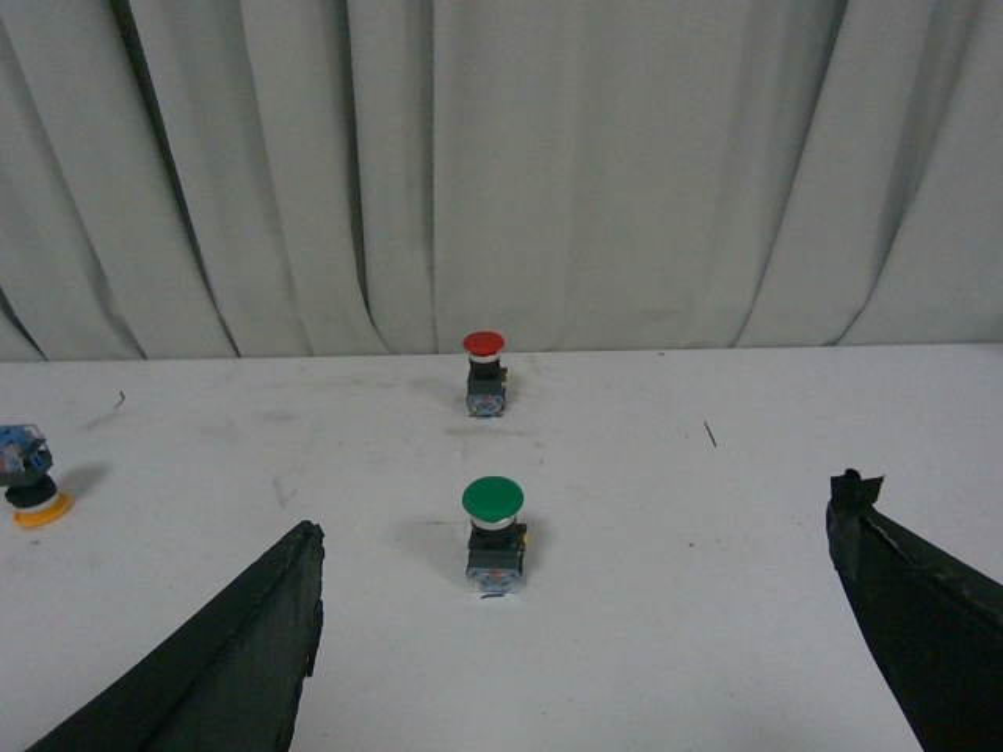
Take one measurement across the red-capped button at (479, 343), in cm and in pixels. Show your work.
Physical span: about 3.8 cm
Endpoints: (463, 343), (503, 343)
Span in pixels = 503 - 463 = 40 px
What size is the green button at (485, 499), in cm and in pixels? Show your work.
Physical span: about 3.7 cm
Endpoints: (463, 499), (522, 499)
Span in pixels = 522 - 463 = 59 px
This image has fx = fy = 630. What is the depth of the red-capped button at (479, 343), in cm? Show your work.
Depth = focal length * physical span / span in pixels = 630 * 3.8 / 40 = 59.9 cm
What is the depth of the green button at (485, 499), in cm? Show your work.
Depth = focal length * physical span / span in pixels = 630 * 3.7 / 59 = 39.5 cm
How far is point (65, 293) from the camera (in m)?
0.666
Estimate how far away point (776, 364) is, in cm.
68.1
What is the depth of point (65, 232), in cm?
62.1
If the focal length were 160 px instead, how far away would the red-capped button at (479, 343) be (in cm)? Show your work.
Depth = focal length * physical span / span in pixels = 160 * 3.8 / 40 = 15.2 cm
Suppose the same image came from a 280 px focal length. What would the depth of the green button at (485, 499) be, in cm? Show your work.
Depth = focal length * physical span / span in pixels = 280 * 3.7 / 59 = 17.6 cm
